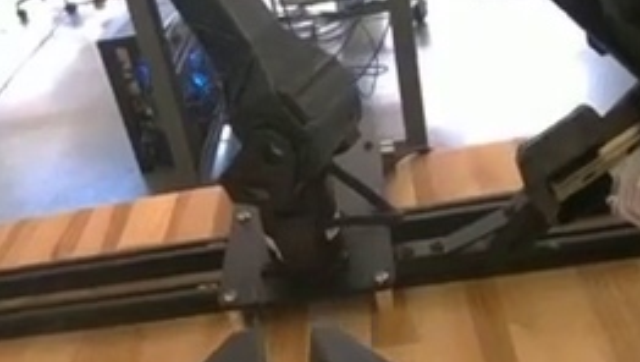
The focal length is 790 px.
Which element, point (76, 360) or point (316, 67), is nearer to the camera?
point (316, 67)

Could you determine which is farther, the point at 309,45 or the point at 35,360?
the point at 35,360

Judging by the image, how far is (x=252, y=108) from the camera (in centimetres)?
50.6

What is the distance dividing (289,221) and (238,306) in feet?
0.237

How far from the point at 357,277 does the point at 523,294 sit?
110mm

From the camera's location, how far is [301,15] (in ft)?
9.720

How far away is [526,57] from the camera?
2827mm

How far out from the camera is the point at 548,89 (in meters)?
2.592

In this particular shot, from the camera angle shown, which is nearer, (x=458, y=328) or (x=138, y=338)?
(x=458, y=328)

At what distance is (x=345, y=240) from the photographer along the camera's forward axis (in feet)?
1.918

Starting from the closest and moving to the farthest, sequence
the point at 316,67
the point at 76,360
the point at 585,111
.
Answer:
the point at 585,111, the point at 316,67, the point at 76,360

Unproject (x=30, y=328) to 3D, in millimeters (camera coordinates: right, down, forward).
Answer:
(-230, 118, 601)

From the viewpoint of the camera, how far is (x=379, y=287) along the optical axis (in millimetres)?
548

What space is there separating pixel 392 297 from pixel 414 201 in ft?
0.426

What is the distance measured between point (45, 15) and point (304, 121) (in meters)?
4.467

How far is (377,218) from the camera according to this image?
22.98 inches

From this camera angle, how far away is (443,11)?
338.0cm

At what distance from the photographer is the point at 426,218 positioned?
59.8cm

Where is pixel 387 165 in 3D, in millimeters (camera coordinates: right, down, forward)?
(56, -13, 705)

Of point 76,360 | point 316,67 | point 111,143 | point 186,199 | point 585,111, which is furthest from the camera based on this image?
point 111,143

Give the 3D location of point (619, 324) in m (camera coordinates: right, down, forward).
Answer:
(0.181, 0.089, 0.506)

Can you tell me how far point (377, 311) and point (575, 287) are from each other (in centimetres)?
13.0

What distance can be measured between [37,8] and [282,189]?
457.7 centimetres
